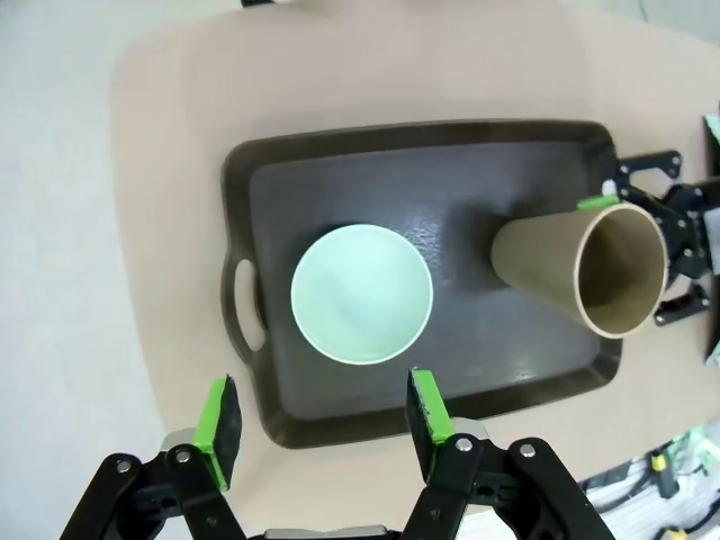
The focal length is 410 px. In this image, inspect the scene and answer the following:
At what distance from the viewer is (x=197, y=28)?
1.114 feet

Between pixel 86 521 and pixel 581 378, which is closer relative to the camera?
pixel 86 521

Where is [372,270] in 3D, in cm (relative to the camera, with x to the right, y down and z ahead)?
(1.8, -0.7, 33.3)

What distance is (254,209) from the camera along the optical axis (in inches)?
14.33

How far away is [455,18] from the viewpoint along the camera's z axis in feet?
1.15

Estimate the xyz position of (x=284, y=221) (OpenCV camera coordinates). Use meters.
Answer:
(-0.061, -0.053, 0.367)

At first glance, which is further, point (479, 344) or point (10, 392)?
point (10, 392)

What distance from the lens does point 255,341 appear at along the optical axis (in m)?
0.37

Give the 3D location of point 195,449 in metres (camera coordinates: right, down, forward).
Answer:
(-0.043, 0.047, 0.101)

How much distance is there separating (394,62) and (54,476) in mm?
913

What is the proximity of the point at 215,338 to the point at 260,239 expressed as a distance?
4.23 inches

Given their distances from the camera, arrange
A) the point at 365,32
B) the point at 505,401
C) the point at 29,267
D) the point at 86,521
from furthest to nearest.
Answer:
1. the point at 29,267
2. the point at 505,401
3. the point at 365,32
4. the point at 86,521

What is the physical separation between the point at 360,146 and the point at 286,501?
0.38 meters

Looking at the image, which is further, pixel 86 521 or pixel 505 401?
pixel 505 401

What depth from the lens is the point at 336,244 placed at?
0.33 metres

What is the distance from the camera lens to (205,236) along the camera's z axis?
36.8 centimetres

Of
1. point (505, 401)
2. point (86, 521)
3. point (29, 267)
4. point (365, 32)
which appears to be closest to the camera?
point (86, 521)

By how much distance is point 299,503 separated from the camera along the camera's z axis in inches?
16.25

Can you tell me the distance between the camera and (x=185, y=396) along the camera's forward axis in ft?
1.28

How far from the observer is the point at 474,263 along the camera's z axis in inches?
15.06

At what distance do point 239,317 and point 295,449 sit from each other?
139 millimetres

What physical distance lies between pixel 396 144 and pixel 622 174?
0.20 metres

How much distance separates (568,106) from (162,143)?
420mm
